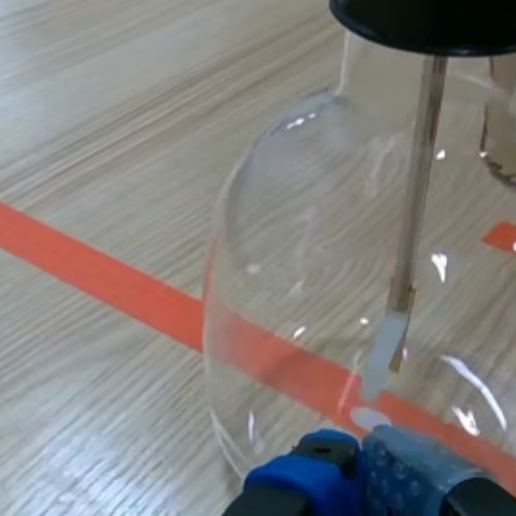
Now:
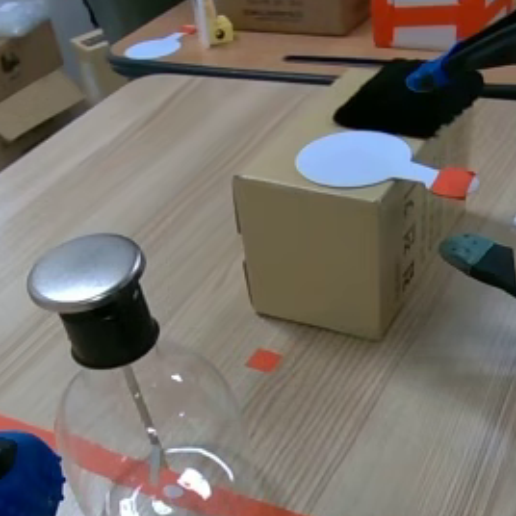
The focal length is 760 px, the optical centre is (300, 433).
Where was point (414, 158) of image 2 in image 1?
out of view
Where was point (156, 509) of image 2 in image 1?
hidden
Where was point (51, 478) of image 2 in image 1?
on the gripper
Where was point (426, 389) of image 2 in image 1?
out of view
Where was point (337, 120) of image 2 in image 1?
out of view
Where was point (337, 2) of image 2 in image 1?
out of view
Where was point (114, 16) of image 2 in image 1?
out of view
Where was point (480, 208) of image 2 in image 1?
out of view
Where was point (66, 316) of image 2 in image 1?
out of view
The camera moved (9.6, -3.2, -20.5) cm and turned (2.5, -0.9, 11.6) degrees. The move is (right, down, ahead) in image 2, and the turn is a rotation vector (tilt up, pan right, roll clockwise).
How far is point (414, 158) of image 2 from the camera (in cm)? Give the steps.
Match in image 1: out of view, so can't triangulate
Depth ≈ 46.2 cm
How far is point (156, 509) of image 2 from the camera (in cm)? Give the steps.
Match in image 1: hidden, so can't triangulate
Depth ≈ 37.5 cm
